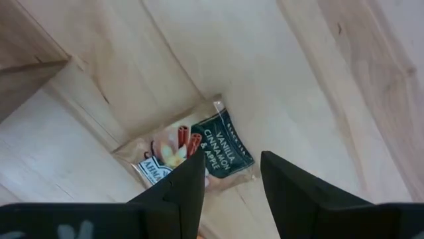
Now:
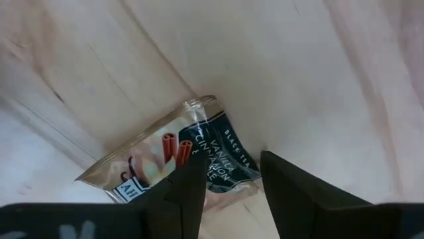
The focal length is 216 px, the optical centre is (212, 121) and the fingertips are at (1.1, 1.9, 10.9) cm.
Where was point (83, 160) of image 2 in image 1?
[111, 145]
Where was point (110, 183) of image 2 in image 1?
[135, 159]
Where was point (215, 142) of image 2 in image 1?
[221, 134]
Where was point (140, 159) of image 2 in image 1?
[159, 143]
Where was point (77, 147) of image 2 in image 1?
[109, 136]
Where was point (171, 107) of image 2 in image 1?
[186, 107]
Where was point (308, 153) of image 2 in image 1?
[290, 148]
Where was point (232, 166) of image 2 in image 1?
[233, 156]
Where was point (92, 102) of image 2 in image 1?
[128, 102]
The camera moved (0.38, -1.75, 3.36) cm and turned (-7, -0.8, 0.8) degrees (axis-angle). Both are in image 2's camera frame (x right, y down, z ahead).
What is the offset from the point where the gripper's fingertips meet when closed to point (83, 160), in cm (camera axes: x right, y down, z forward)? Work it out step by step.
Same point in image 1: (111, 145)
Lens distortion: small
Corrected for the turn = (111, 145) rotated by (7, 0.8, -0.8) degrees = (115, 120)
Disparity in y = 120 - 160 = -40 px
Pixels from centre = 120 - 121 = -1 px
Depth = (focal length * move down - pixels from centre * move ahead) / disparity = (216 * (-1.75) - (-1) * 3.36) / (-40) = (-378 - (-3.36)) / (-40) = -374.64 / (-40) = 9.4 cm
Right of the camera = (x - centre x) * depth / focal length = (83 - 212) * 9.4 / 216 = -5.6 cm
Down from the camera = (y - centre y) * depth / focal length = (160 - 121) * 9.4 / 216 = 1.7 cm
From the fingertips = (right, down, depth) - fingertips = (-5.6, 1.7, 9.4) - (1.1, 1.9, 10.9) = (-6.7, -0.2, -1.5) cm
Between the fingers? no
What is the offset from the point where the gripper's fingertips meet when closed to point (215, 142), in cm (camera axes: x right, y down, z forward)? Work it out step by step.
Same point in image 1: (221, 134)
Lens distortion: small
Corrected for the turn = (221, 134) rotated by (7, 0.8, -0.8) degrees = (224, 107)
Disparity in y = 107 - 142 = -35 px
Pixels from centre = 107 - 121 = -14 px
Depth = (focal length * move down - pixels from centre * move ahead) / disparity = (216 * (-1.75) - (-14) * 3.36) / (-35) = (-378 - (-47.04)) / (-35) = -330.96 / (-35) = 9.5 cm
Right of the camera = (x - centre x) * depth / focal length = (215 - 212) * 9.5 / 216 = 0.1 cm
Down from the camera = (y - centre y) * depth / focal length = (142 - 121) * 9.5 / 216 = 0.9 cm
From the fingertips = (right, down, depth) - fingertips = (0.1, 0.9, 9.5) - (1.1, 1.9, 10.9) = (-1.0, -1.0, -1.4) cm
Between the fingers? maybe
